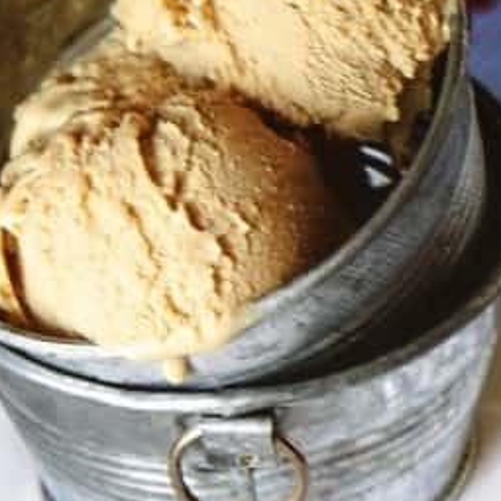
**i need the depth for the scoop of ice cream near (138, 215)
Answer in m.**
The depth is 0.683 m.

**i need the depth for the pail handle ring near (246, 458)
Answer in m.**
The depth is 0.700 m.

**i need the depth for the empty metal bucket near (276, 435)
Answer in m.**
The depth is 0.692 m.

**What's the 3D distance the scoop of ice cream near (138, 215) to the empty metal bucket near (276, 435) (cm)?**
Estimated: 5.5 cm.

